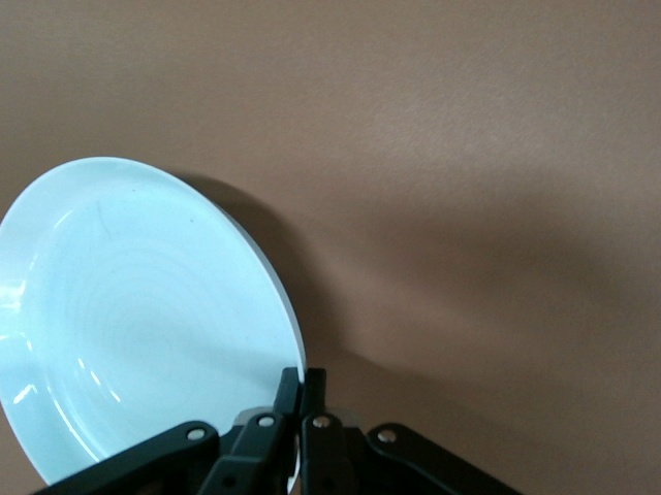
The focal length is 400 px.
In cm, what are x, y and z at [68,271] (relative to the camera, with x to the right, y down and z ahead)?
(-13.3, 1.1, 19.9)

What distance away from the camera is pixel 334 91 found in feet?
0.53

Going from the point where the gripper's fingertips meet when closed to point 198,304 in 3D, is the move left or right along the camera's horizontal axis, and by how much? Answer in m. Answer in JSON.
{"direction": "left", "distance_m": 0.050}

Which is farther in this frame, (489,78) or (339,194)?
(339,194)

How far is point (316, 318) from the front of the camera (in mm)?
179

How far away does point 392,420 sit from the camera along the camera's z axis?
173 millimetres

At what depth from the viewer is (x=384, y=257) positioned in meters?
0.17

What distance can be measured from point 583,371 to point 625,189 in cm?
6.7

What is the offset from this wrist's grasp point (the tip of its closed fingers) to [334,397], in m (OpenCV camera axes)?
(0.011, 0.008, 0.018)

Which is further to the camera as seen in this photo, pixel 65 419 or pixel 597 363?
pixel 65 419

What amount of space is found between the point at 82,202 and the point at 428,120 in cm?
16.0

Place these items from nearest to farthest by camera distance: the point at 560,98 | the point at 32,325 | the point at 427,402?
the point at 560,98 < the point at 427,402 < the point at 32,325

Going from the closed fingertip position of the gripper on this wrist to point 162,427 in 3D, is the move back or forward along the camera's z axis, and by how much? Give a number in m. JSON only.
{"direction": "forward", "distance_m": 0.035}

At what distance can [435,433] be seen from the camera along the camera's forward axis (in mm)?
168

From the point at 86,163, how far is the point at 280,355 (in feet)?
0.37

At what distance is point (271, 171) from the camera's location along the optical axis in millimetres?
177

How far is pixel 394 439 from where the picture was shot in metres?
0.11

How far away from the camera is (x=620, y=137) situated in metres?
0.13

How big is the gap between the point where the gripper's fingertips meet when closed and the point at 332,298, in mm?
41

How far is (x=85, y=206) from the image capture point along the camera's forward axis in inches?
7.33

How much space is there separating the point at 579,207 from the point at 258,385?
14.5 centimetres

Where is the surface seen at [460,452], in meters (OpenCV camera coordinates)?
(0.053, 0.085, 0.165)

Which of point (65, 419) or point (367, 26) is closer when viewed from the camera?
point (367, 26)

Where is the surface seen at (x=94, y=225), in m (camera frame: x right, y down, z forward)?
(-0.113, -0.011, 0.188)

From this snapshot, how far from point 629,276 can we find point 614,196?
2.8 centimetres

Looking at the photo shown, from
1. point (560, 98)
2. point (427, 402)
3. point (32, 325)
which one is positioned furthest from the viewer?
point (32, 325)

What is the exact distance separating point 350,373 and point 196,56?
16.0 cm
